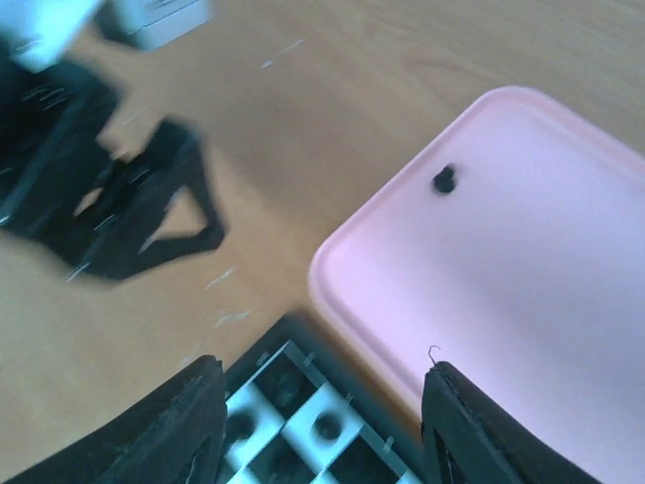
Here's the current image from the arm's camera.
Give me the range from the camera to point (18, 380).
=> 260 millimetres
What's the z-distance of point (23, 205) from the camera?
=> 125 millimetres
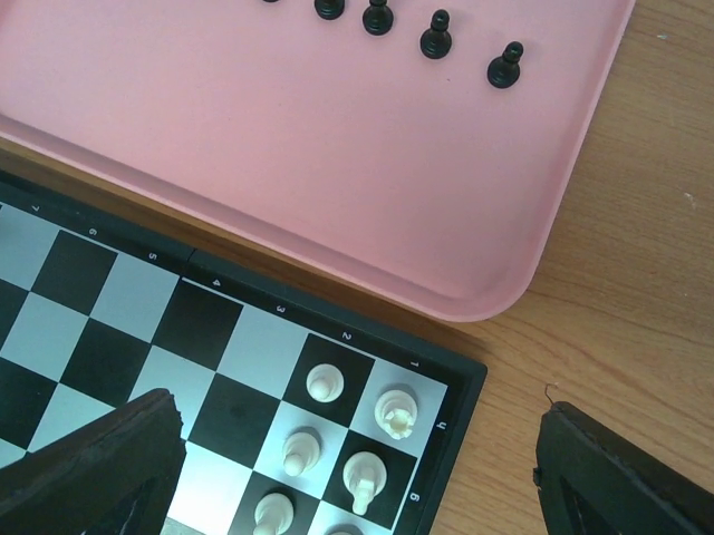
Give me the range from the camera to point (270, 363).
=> 191 millimetres
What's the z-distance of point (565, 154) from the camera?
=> 208 millimetres
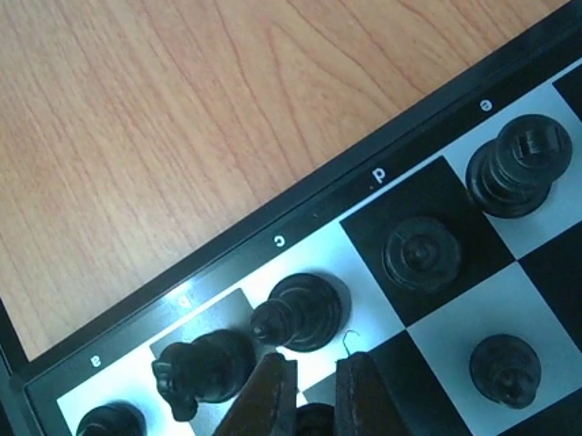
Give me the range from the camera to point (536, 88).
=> 127 millimetres
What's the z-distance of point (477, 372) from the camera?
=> 119 millimetres
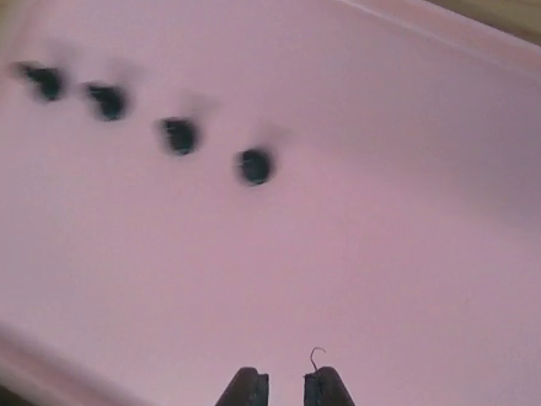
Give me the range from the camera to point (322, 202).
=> 210 millimetres
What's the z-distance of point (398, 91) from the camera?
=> 212 millimetres
